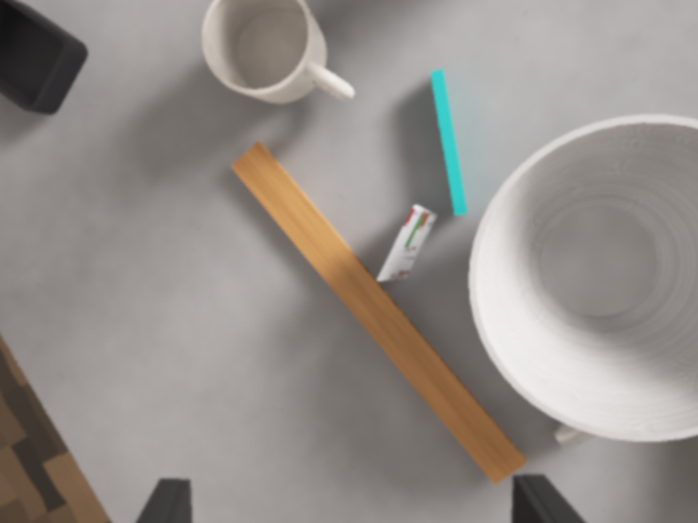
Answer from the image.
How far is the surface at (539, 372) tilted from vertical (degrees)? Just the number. 23
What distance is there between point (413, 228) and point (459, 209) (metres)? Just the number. 0.037
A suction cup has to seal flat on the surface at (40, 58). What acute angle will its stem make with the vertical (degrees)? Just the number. 0
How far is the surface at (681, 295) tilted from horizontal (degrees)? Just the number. 51
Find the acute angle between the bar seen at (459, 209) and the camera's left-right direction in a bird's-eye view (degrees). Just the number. 80
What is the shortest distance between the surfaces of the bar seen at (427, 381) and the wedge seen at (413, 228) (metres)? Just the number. 0.010
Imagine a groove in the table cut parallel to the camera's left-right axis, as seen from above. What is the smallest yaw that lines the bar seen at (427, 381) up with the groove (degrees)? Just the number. 50
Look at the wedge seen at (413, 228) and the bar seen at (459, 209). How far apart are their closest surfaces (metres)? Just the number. 0.011
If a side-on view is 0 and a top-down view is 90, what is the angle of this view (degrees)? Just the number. 80
